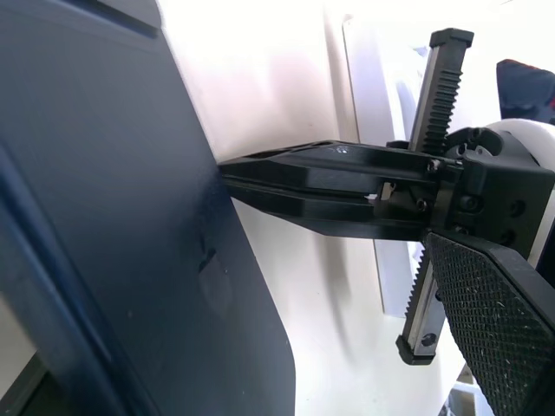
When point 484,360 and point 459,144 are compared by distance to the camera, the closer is point 484,360.
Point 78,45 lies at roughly 6.5cm from the camera.
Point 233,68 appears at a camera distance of 12.1cm.
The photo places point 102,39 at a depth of 7.1cm.
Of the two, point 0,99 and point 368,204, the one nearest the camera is point 0,99.
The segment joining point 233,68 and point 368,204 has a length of 6.7cm.
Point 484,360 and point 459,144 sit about 8.4cm from each other.
